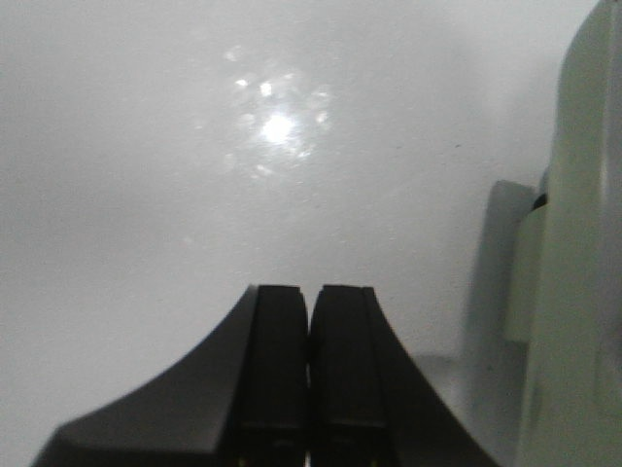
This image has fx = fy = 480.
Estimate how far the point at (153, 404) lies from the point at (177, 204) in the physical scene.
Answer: About 24.9 centimetres apart.
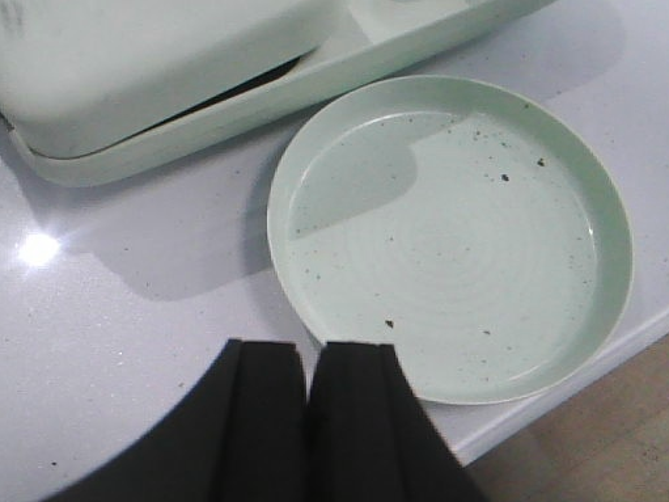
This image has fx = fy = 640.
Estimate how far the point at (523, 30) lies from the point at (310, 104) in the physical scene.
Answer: About 16.5 centimetres apart.
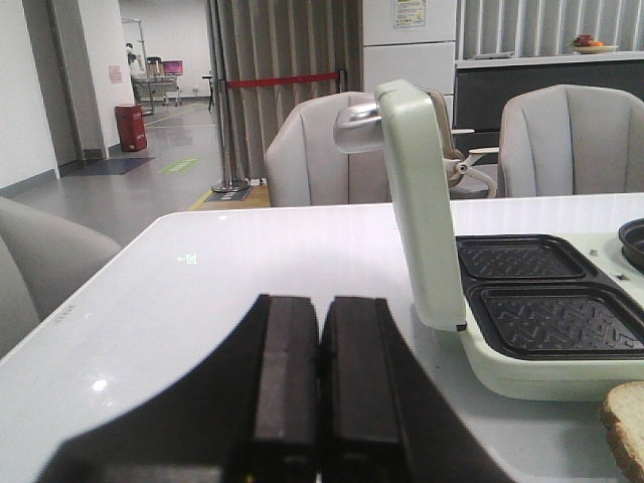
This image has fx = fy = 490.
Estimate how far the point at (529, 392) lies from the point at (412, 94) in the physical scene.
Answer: About 22.9 centimetres apart.
